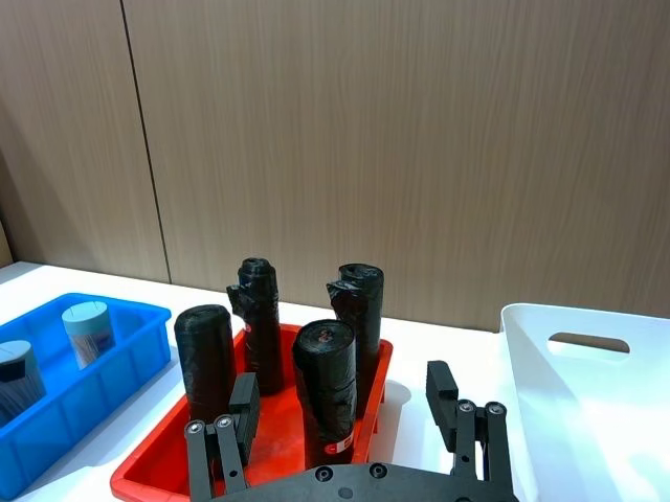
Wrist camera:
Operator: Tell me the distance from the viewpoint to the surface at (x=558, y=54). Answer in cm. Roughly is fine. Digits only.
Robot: 46
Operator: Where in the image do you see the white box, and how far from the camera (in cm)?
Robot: (x=585, y=419), 44 cm
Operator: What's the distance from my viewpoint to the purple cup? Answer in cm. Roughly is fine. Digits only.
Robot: No purple cup in view.
